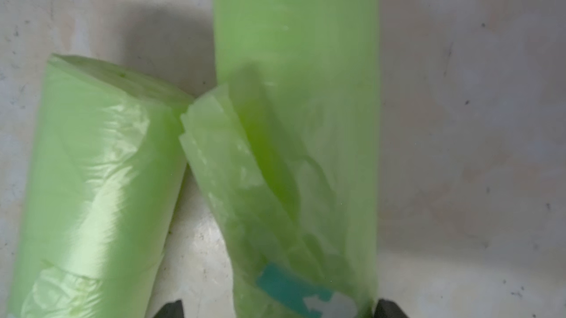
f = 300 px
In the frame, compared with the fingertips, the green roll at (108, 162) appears higher.
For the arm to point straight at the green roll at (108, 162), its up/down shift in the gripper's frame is 4 centimeters up.
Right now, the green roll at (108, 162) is 7 centimeters from the gripper tips.
